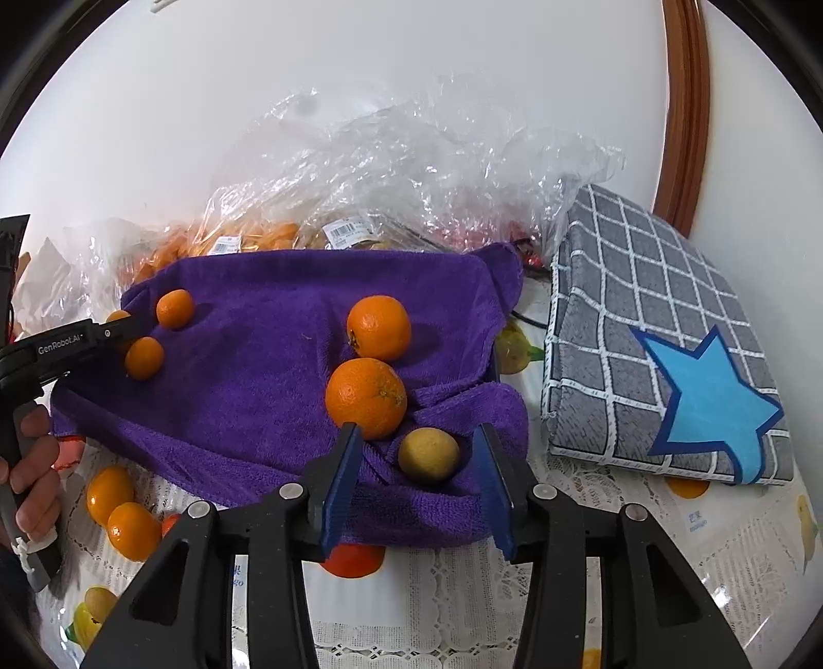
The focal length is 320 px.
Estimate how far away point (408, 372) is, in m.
0.194
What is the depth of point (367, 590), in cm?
10.5
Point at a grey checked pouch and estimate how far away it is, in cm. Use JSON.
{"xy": [624, 268], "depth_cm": 23.3}
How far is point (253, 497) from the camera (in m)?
0.114
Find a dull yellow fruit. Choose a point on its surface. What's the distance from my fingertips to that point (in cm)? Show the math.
Where the fingertips would meet: at (420, 437), depth: about 12.9 cm
Dull yellow fruit: at (430, 451), depth: about 13.2 cm
Forward = object depth - fingertip depth = 13.2 - 12.9 = 0.3 cm
Right of the fingertips: about 0.4 cm
Down from the fingertips: about 0.7 cm
Total distance = sqrt(forward^2 + right^2 + down^2) = sqrt(0.3^2 + 0.4^2 + 0.7^2) = 0.9 cm
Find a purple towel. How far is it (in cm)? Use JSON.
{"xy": [230, 421], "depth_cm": 16.4}
